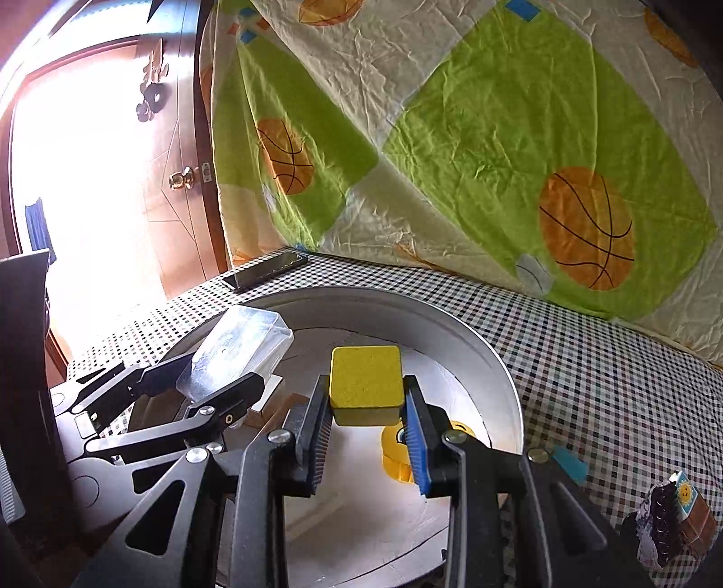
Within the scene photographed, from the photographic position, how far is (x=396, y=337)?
27.7cm

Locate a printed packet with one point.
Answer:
(697,519)

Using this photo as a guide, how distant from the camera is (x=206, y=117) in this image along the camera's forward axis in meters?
0.488

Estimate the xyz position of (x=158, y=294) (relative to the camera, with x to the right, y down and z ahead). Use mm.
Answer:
(-1147, -94, 1232)

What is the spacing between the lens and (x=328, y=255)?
0.542 m

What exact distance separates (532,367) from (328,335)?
0.224 m

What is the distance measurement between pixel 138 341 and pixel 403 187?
46.8cm

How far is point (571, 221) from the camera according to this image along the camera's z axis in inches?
10.47

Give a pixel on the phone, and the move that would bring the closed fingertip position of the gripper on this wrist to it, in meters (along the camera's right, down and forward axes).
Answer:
(267, 270), offset (-0.177, -0.110, 0.349)

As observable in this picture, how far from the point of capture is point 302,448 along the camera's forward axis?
7.5 cm

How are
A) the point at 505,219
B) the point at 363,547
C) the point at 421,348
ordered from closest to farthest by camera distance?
the point at 363,547 → the point at 421,348 → the point at 505,219

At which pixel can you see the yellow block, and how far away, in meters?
[366,385], 0.107 meters

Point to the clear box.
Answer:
(240,353)

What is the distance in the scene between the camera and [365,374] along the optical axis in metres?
0.110

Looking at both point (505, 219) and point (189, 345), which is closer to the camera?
point (189, 345)

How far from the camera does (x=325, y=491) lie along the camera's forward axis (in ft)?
0.519

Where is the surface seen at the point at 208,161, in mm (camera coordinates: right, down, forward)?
(-399, -383, 554)

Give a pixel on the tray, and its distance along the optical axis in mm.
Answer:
(497, 376), 176 mm

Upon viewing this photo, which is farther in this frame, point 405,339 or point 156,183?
point 156,183

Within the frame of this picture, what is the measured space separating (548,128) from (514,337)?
0.869ft

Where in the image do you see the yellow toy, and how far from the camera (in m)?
[393,462], 0.153 m

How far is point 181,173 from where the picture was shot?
1.827ft

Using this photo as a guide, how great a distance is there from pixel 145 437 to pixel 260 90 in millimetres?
588
